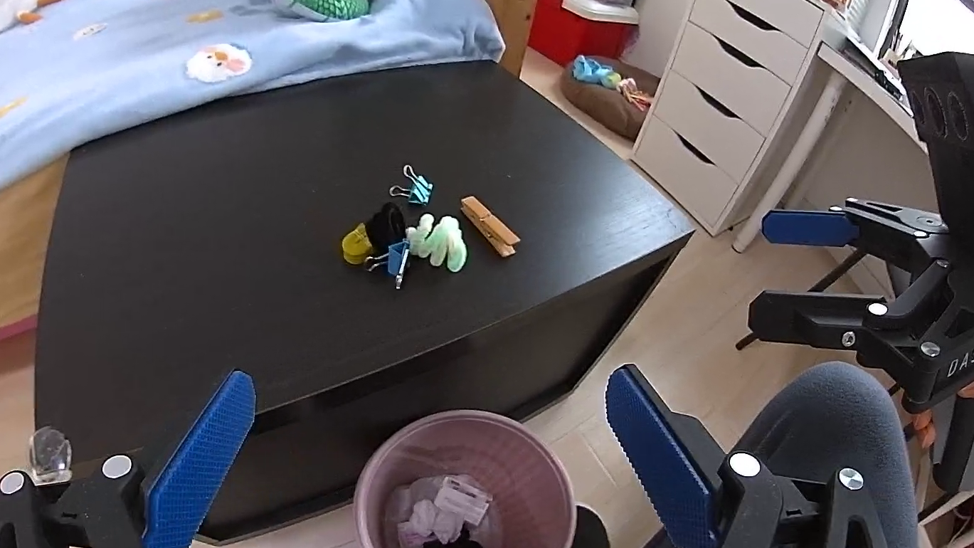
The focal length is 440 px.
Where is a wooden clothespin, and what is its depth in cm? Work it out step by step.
Location: (492, 232)
Endpoints: (461, 199), (515, 253)
Size in the image = sqrt((515 - 461)^2 + (253 - 199)^2) = 76 px
True size: about 6.2 cm
Distance from the camera = focal length * true size / size in the image = 440 * 6.2 / 76 = 35.9 cm
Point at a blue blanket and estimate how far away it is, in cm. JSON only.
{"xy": [107, 41], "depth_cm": 55.3}
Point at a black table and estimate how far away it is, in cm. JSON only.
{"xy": [254, 282], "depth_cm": 28.8}
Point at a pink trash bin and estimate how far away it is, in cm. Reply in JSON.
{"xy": [461, 504], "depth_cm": 48.9}
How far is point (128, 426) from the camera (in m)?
0.202
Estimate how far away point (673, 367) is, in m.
0.721
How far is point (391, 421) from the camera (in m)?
0.390
